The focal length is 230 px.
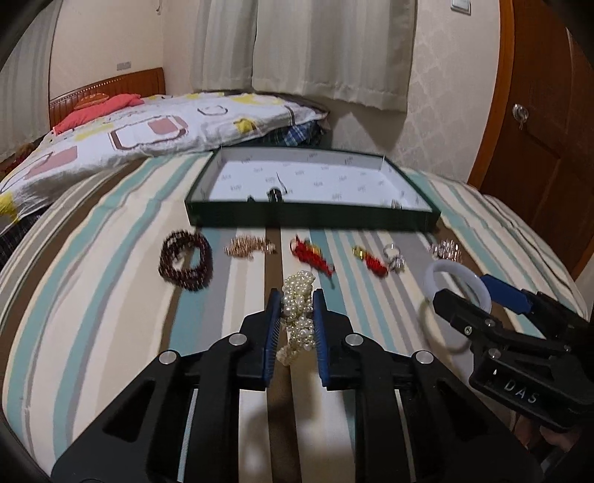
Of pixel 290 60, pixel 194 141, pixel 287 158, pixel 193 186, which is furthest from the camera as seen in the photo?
pixel 290 60

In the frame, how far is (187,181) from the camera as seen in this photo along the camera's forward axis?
1.101 feet

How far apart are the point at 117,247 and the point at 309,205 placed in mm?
229

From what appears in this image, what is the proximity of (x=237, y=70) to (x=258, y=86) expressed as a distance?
19.3cm

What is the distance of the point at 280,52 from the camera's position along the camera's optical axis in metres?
0.849

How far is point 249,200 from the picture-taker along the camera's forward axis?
0.236m

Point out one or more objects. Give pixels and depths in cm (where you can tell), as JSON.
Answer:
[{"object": "pearl necklace", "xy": [299, 297]}, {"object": "gold chain", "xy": [247, 247]}, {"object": "ring", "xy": [394, 256]}, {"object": "wooden door", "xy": [550, 112]}, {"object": "quilt", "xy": [130, 134], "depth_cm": 50.6}, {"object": "green jewelry box", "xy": [312, 216], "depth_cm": 25.6}]

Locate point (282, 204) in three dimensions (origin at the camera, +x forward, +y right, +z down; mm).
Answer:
(242, -16, -38)

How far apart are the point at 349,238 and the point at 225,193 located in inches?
7.13

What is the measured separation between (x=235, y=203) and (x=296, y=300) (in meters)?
0.149

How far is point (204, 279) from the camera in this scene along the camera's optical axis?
7.47 inches

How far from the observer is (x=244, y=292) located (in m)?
0.187

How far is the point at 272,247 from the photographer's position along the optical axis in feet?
0.768

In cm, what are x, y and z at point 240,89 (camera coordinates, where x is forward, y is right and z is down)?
(114.5, -34.3, -91.0)

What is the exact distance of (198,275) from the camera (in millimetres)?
189

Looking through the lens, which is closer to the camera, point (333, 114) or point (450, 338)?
point (450, 338)

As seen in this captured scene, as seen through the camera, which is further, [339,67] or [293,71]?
[293,71]

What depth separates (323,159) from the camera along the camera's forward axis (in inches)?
16.61
